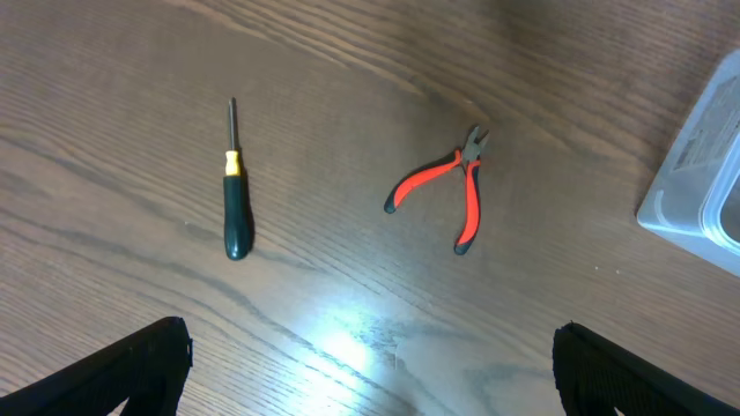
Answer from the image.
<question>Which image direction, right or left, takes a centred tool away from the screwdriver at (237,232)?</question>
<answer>right</answer>
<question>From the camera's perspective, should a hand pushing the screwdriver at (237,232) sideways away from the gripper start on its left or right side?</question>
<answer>right</answer>
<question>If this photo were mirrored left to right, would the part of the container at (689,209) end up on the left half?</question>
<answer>yes</answer>
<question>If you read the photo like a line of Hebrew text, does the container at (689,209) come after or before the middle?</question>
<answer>before</answer>
